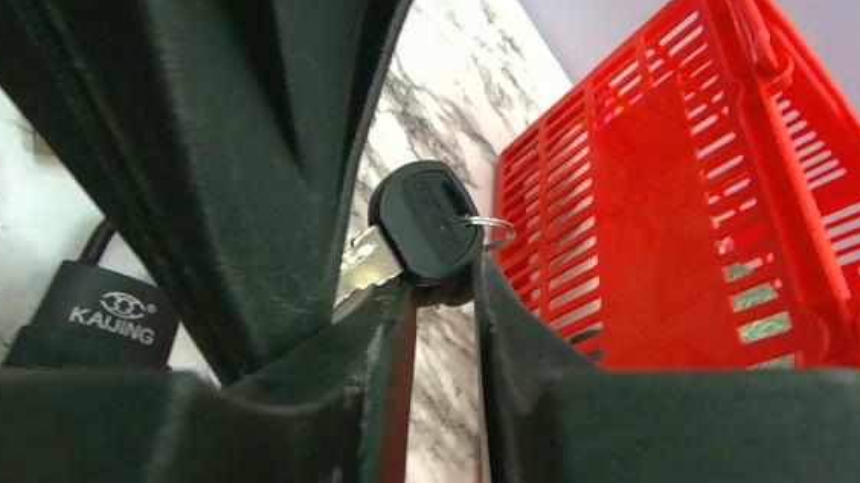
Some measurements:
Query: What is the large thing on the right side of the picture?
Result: A red plastic basket.
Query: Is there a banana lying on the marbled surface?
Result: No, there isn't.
Query: Which way to the point at (102, 317) from the tool tip, left or right? Format: JSON
Result: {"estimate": "left"}
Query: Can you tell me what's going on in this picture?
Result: A dark gripper is holding a black-headed key with a small metal ring above a marble-patterned surface, with a red plastic basket and a black item marked KAIJING nearby.
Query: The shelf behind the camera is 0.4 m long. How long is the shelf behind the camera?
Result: 0.4 m
Query: L/R offset to the key at (420, 221) from the tips? Report lengths in centimetres. Format: JSON Use signs: + is right.
Result: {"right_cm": -0.4}
